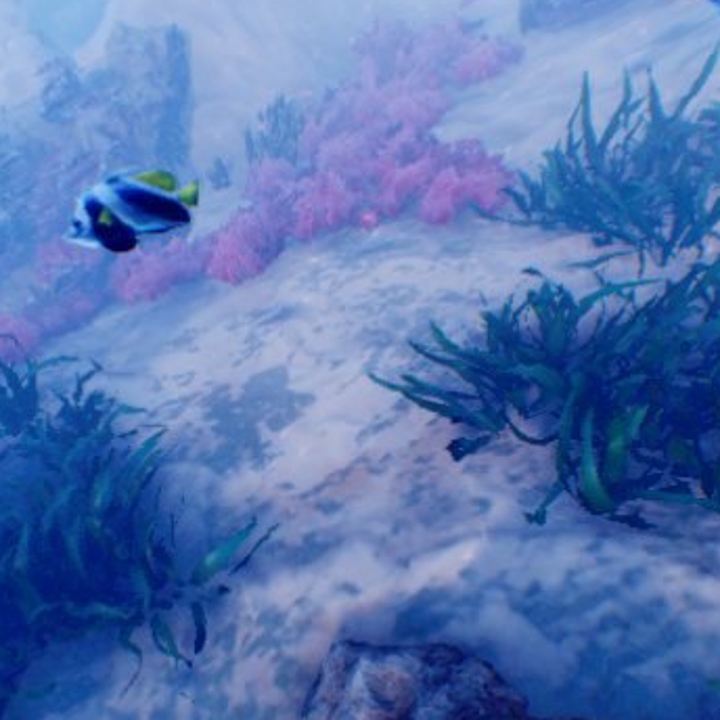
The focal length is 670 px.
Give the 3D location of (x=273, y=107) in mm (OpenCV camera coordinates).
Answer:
(-1919, -5138, 14715)

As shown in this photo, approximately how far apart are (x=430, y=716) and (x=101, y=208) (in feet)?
9.87

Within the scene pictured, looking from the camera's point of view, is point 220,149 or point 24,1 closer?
point 220,149

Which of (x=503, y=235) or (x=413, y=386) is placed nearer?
(x=413, y=386)

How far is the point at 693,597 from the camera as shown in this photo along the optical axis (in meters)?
4.43

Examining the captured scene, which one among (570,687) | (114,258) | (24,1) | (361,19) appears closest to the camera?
(570,687)

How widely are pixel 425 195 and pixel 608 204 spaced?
2297 millimetres

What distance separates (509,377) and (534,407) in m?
0.41

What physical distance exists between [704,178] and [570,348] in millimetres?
2952

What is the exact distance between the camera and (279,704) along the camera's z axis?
4.48 meters

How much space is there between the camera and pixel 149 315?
31.6 ft

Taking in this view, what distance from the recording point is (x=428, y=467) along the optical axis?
18.9ft

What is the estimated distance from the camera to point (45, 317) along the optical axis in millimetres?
10839

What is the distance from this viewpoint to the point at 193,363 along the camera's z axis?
319 inches

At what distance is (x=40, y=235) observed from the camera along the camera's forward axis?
12.4 m

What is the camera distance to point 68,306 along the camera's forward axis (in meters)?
11.2

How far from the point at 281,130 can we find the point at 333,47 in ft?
10.4

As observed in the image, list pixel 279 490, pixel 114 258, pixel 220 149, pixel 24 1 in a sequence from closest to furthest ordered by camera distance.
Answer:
pixel 279 490
pixel 114 258
pixel 220 149
pixel 24 1

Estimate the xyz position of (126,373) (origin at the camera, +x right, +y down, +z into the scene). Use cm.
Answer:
(-296, 18, 817)

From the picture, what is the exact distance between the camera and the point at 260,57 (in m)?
15.3

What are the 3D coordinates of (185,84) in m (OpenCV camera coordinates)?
(-3.83, -5.78, 14.89)

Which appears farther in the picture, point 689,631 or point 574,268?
point 574,268

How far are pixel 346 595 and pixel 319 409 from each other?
2.27m
